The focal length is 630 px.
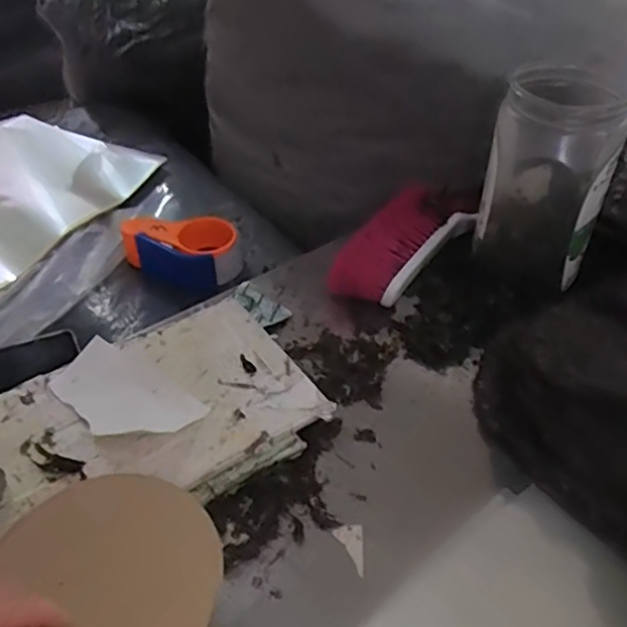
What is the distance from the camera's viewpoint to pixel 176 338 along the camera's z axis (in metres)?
0.609

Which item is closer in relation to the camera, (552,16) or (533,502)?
(533,502)

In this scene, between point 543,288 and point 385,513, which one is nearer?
point 385,513

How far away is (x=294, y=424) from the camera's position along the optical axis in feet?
1.749

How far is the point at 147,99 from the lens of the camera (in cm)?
114.1

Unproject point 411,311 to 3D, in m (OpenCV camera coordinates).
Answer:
(0.105, -0.003, 0.681)

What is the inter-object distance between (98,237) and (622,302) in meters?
0.676

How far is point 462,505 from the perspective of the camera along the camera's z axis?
51.9 centimetres

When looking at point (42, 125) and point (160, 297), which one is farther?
point (42, 125)

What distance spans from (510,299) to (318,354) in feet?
0.693

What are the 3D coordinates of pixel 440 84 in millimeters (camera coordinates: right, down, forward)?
(151, -270, 746)

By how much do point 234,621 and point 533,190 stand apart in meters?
0.573

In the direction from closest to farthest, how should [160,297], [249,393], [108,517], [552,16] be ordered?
[108,517]
[249,393]
[552,16]
[160,297]

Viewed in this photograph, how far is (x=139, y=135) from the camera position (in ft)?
3.804

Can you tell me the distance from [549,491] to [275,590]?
234 mm

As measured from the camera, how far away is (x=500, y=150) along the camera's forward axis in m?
0.632

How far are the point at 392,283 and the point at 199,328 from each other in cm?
20.1

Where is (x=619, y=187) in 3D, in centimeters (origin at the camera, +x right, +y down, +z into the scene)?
(35.6, -14.7, 73.5)

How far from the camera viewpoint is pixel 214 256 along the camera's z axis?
808 millimetres

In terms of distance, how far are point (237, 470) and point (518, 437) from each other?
0.237 m

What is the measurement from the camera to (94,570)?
1.279ft

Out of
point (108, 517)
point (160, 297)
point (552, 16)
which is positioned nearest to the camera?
point (108, 517)

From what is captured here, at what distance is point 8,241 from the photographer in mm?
1068
